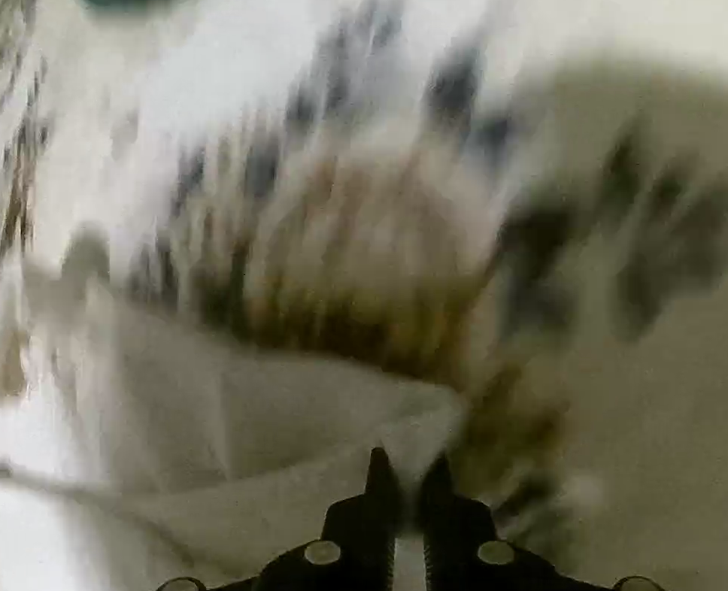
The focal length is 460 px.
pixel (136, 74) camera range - 18 centimetres
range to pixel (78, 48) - 21 centimetres
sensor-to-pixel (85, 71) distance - 20 centimetres
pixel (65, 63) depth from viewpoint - 22 centimetres
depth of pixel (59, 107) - 21 centimetres
